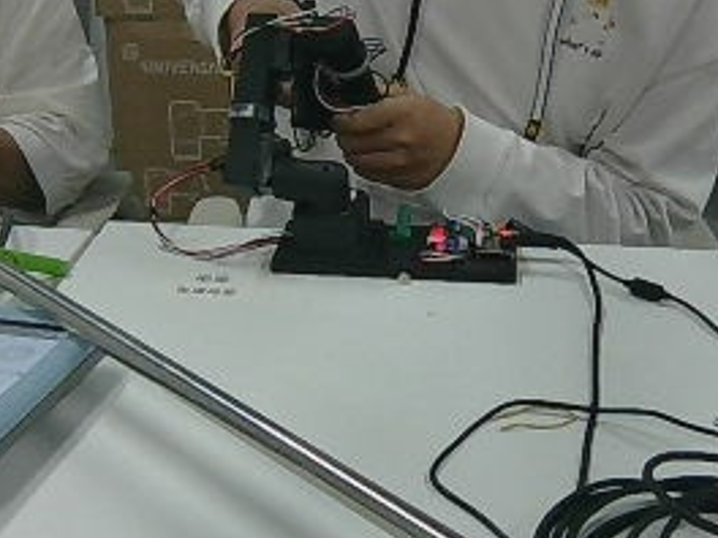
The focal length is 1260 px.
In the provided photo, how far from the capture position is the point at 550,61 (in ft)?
3.997

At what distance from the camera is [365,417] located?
0.811 m

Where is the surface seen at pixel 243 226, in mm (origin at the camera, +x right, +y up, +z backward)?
(-99, 36, -1098)

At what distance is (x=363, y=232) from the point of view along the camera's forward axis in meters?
1.021

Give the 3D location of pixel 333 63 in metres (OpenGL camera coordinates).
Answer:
(-0.021, 0.171, -1.055)

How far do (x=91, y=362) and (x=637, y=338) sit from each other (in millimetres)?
385

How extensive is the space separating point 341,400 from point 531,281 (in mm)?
233

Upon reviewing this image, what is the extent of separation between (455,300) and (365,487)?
33.7 cm

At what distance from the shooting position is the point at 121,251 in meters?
1.048

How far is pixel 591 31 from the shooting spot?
120.4cm

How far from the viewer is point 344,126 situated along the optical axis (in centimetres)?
110.1

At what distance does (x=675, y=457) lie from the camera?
0.684 metres

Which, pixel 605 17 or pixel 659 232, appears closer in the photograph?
pixel 605 17

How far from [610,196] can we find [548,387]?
44.9cm

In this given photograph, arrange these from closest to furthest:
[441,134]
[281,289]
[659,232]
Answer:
[281,289]
[441,134]
[659,232]

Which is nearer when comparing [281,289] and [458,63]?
[281,289]

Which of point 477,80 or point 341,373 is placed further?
point 477,80

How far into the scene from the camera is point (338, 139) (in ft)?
3.676

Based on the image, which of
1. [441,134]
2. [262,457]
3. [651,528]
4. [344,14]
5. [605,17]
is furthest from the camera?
[605,17]

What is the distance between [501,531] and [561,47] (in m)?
0.637

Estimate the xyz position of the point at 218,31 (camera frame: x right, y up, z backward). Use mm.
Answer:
(-137, 234, -1257)

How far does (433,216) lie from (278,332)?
0.749 feet

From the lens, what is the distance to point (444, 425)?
80.0 cm
